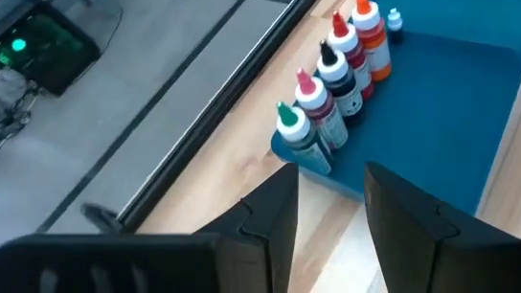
1. Would turning the camera to the left make the teal tray at pixel (438, 109) drift toward the edge of the frame?
[1] yes
[2] no
[1]
2. Would the centre of the photo get closer to the teal tray at pixel (438, 109) if the teal tray at pixel (438, 109) were nudged slightly leftward?
[1] no
[2] yes
[2]
